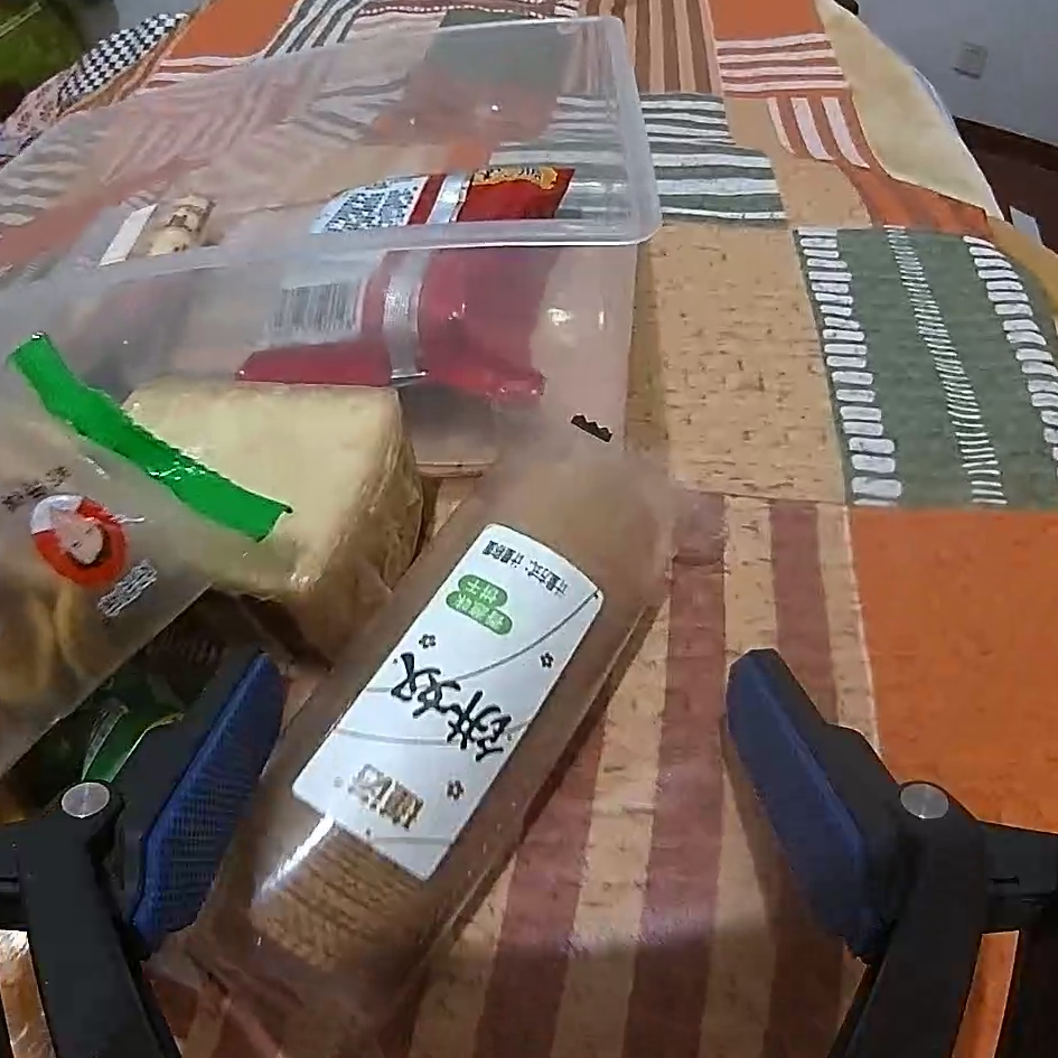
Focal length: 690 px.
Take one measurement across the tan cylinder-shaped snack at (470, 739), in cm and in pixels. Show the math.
Physical size ≈ 4.0 cm
Edges: (338, 663), (544, 783)
Apparent size = √((544 - 338)² + (783 - 663)²) = 238 px
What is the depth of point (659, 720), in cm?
12.8
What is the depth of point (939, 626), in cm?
13.1
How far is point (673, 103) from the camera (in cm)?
42.9
